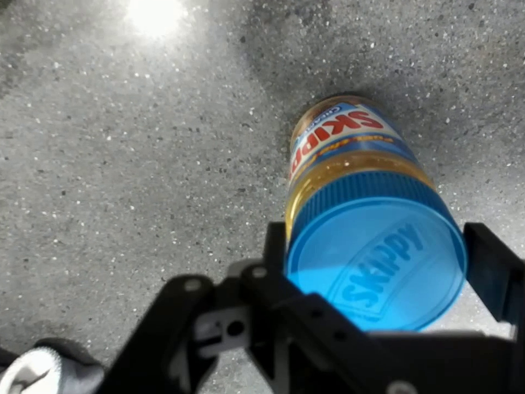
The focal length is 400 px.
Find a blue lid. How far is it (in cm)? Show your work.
Location: (377, 250)
Endpoints: (307, 201), (456, 297)
Apparent size = sqrt((456 - 307)^2 + (297 - 201)^2) = 177 px
Physical size ≈ 7.3 cm
Depth = focal length * physical size / apparent size = 400 * 7.3 / 177 = 16.5 cm
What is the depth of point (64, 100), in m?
0.267
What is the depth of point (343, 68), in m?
0.261
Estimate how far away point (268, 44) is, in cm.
25.3
